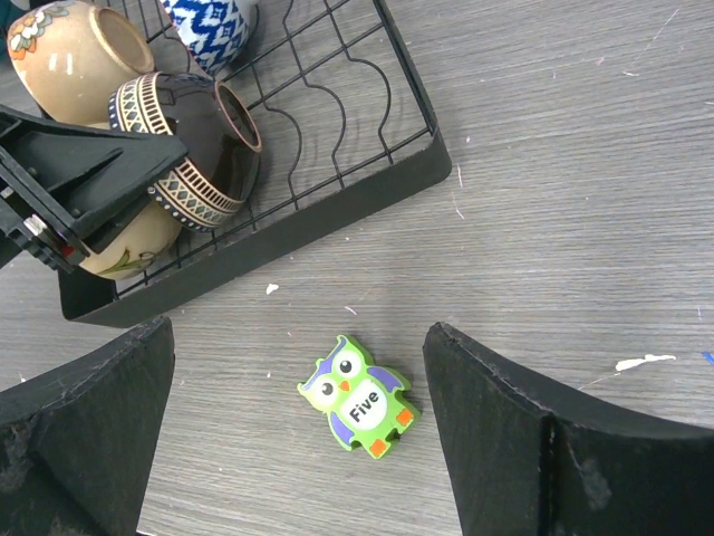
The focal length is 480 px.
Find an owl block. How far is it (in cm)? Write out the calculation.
Pixel: (354, 390)
Opposite edges: (317, 364), (399, 434)
Size in the image = √((399 - 317)² + (434 - 364)²) = 108 px
Physical size ≈ 6.6 cm
Depth = focal length · physical size / size in the image = 480 · 6.6 / 108 = 29.3 cm
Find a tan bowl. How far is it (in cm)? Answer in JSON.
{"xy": [78, 49], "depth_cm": 34.8}
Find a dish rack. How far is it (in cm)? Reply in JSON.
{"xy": [321, 77], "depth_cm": 35.0}
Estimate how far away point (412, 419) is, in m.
0.283
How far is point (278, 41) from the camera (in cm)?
37.2
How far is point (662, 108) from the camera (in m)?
0.271
